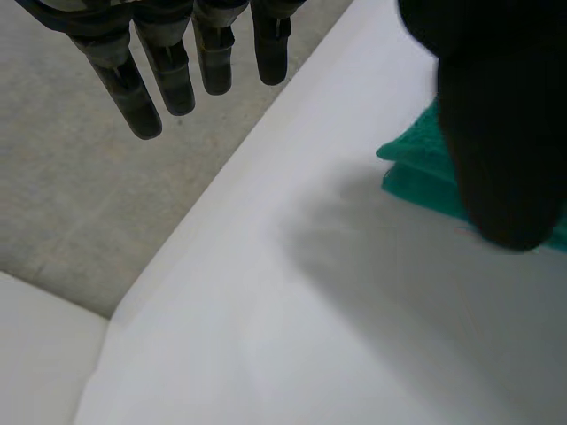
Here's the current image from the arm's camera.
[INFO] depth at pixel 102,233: 58.2 cm.
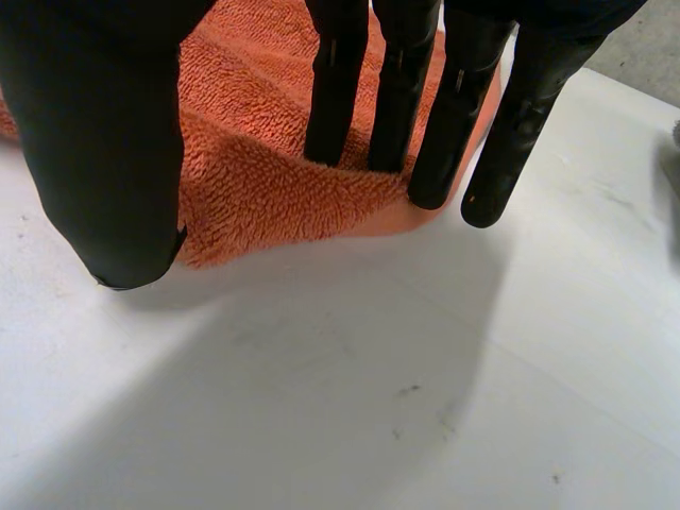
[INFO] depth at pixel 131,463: 8.0 cm.
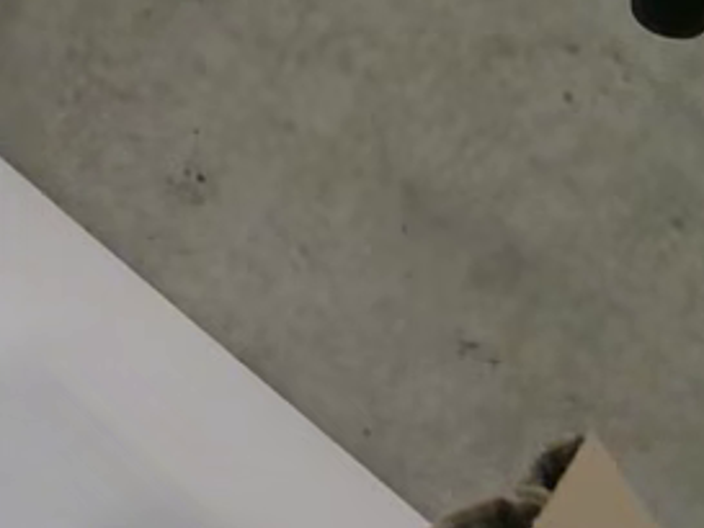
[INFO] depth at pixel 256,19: 63.1 cm.
